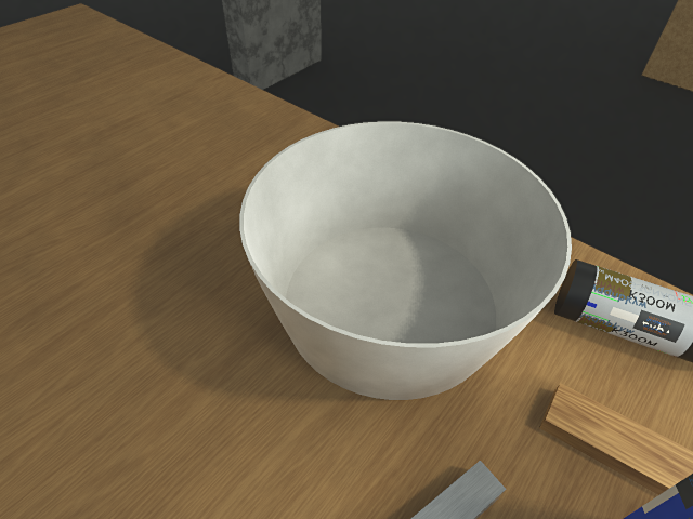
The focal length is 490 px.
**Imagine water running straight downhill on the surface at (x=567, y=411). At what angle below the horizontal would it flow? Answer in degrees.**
0

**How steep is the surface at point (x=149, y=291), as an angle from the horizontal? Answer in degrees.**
0

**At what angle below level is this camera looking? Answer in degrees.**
47

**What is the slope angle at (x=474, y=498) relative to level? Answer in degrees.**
0

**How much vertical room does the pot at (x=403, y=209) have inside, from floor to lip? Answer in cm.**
9.9

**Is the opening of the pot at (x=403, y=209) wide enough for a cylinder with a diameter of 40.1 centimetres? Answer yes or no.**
no

